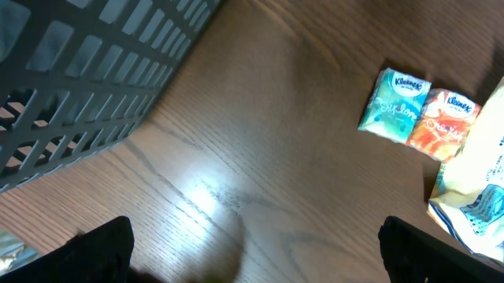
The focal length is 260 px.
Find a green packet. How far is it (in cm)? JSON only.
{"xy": [18, 255], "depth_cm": 35.5}
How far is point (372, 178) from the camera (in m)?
0.325
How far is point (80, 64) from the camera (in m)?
0.150
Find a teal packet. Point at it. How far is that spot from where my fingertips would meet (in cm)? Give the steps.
Where the fingertips would meet: at (250, 232), depth ≈ 9.5 cm
Teal packet: at (402, 90), depth ≈ 28.1 cm
Ahead = object depth - fingertip depth = 28.1 - 9.5 = 18.6 cm
Right of the fingertips ≈ 16.6 cm
Down from the fingertips ≈ -9.1 cm
Straight-line distance = √(ahead² + right² + down²) = √(18.6² + 16.6² + (-9.1)²) = 26.5 cm
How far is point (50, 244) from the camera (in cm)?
35.2
